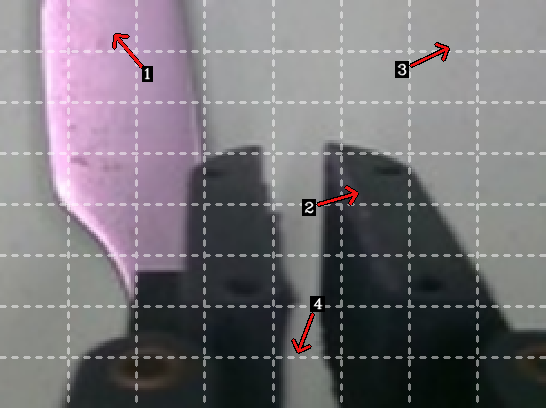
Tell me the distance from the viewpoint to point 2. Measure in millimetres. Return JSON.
{"result_mm": 93}
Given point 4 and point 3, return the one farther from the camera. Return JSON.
{"result": "point 3"}
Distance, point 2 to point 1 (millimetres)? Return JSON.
{"result_mm": 56}
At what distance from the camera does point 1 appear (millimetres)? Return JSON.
{"result_mm": 132}
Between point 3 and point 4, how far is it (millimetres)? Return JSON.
{"result_mm": 54}
